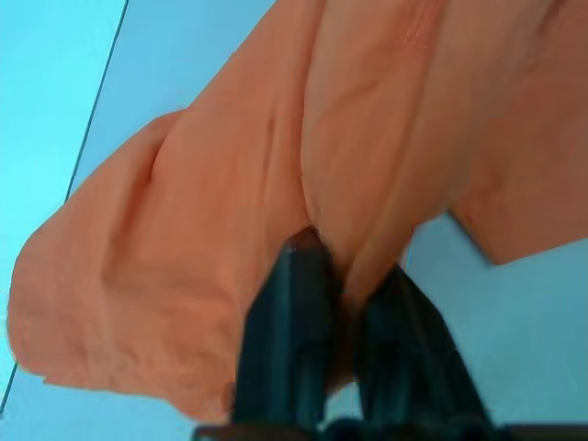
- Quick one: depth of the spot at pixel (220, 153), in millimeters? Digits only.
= 142
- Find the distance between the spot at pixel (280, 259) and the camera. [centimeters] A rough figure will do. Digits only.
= 7
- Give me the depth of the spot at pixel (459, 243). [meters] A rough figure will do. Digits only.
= 0.18
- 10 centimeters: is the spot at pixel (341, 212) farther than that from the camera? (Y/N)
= N
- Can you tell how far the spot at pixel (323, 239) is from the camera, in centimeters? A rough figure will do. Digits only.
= 7
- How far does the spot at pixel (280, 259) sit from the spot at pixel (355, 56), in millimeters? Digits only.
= 51
